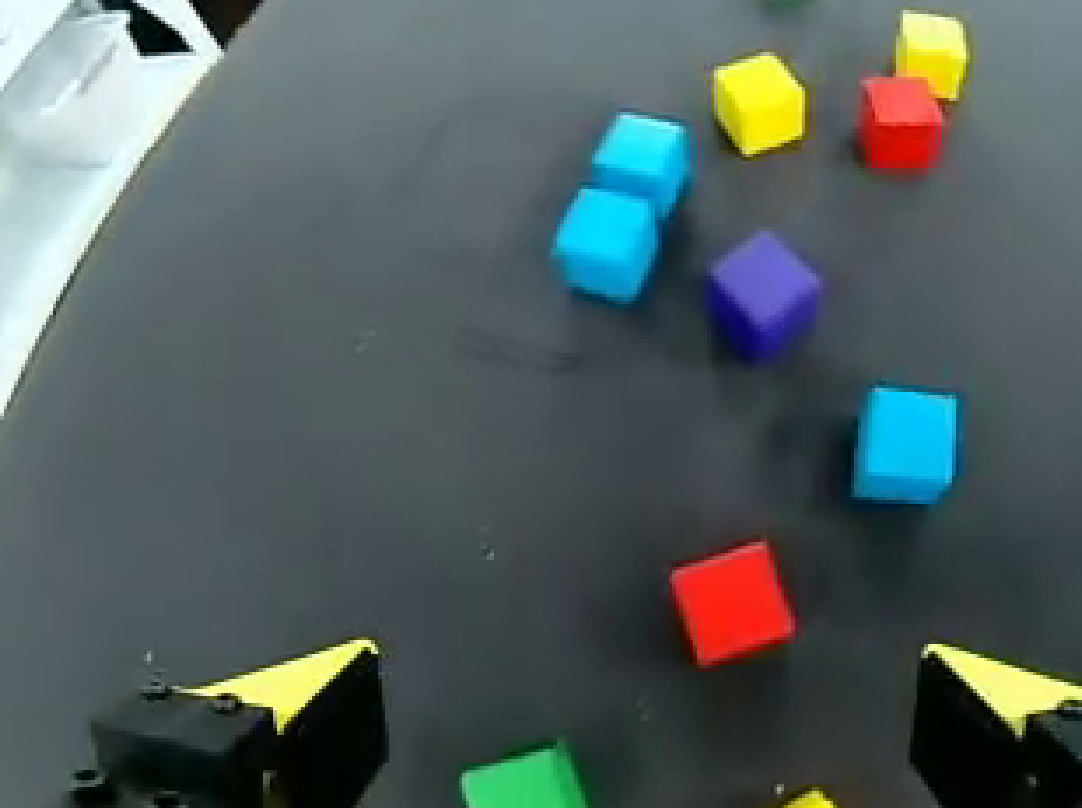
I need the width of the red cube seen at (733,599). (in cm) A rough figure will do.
3
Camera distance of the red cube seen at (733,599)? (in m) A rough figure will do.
0.22
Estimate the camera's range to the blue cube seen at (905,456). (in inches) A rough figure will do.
9
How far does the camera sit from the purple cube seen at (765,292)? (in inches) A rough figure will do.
10
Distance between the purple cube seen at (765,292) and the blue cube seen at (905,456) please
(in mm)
76
